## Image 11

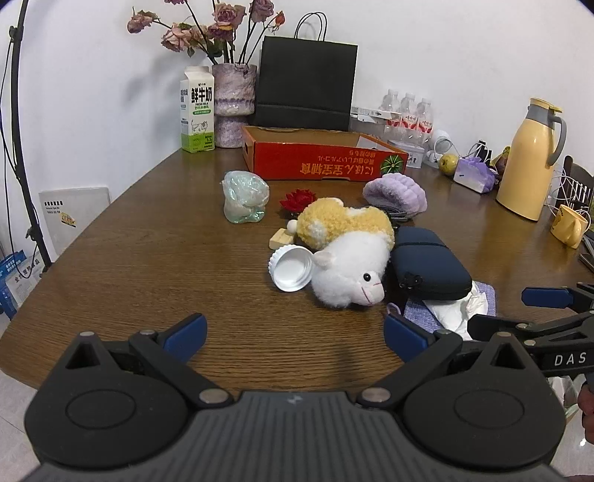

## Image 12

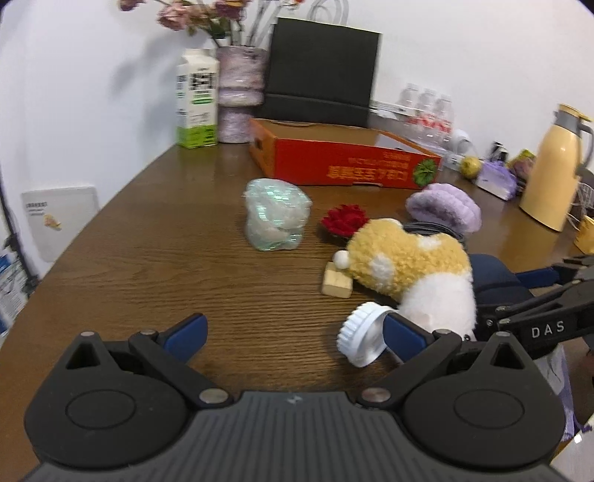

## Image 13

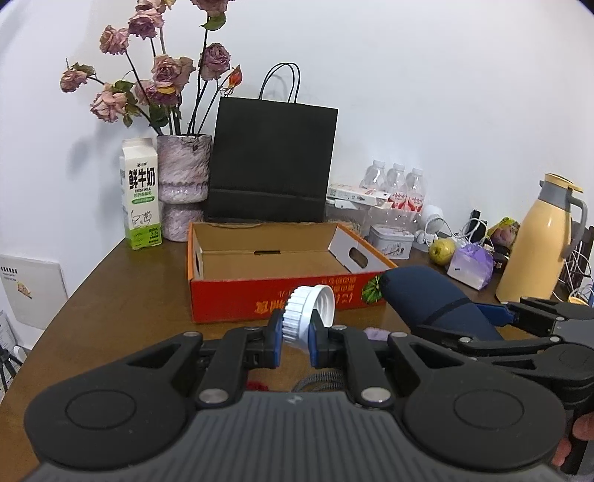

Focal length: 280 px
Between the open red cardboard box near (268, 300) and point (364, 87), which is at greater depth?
Point (364, 87).

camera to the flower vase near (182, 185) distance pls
53.1cm.

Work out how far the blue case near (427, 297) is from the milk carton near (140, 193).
53.2cm.

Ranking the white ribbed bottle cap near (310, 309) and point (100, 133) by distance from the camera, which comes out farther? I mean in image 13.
Point (100, 133).

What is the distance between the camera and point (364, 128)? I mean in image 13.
65.3cm.

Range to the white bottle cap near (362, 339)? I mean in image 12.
14.5cm.

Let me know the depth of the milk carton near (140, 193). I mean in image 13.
49.2cm.

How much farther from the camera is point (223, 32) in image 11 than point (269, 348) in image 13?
37.9cm.

